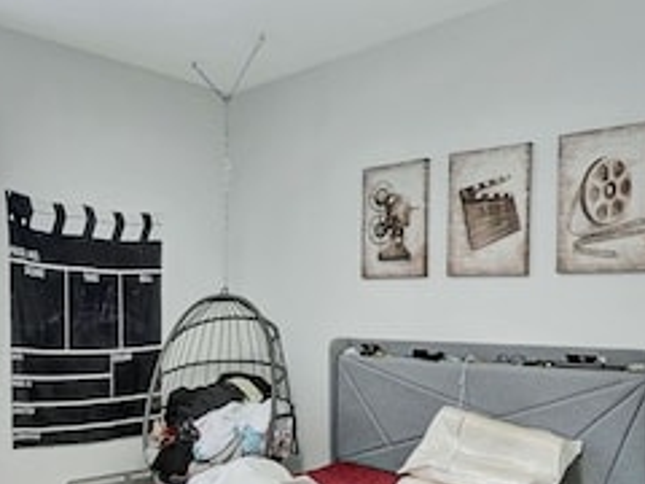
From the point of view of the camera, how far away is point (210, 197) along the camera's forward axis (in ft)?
14.8

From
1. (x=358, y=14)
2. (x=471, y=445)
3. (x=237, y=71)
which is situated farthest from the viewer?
(x=237, y=71)

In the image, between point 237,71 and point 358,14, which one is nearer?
point 358,14

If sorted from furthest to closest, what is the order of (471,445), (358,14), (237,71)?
(237,71), (358,14), (471,445)

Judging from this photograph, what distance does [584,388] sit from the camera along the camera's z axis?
2.94 meters

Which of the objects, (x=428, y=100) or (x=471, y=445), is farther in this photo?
(x=428, y=100)

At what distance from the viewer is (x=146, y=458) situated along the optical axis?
3.74m

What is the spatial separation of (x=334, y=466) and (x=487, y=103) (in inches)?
73.6

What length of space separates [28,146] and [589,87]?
8.60 feet

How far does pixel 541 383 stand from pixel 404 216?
3.56 ft

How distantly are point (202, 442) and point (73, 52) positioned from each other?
2179 mm

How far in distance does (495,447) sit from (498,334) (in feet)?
1.91

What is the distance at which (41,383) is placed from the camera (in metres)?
3.51

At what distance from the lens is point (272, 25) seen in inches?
143

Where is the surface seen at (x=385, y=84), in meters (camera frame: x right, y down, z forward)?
(0.29, -0.79, 3.89)

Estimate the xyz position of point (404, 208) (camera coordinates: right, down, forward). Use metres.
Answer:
(0.38, -0.15, 3.72)

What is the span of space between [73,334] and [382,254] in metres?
1.69

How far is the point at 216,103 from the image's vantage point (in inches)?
182

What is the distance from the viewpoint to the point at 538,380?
307 centimetres

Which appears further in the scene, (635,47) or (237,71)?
(237,71)

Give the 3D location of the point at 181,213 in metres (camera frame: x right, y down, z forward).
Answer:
(-0.88, -0.16, 4.32)

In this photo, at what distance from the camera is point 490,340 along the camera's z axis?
3370 mm

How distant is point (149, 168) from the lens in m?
4.17
